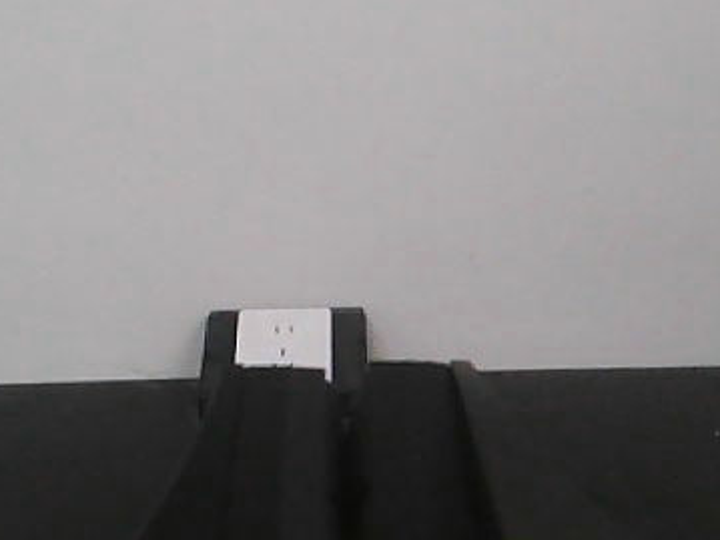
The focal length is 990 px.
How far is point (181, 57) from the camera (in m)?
0.865
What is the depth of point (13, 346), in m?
0.929
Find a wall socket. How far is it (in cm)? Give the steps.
Location: (275, 338)
Edges: (237, 344), (331, 344)
Size in the image = 331 − 237 = 94 px
True size ≈ 8.4 cm
Depth = focal length × true size / size in the image = 990 × 8.4 / 94 = 88.5 cm
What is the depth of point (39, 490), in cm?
75.0
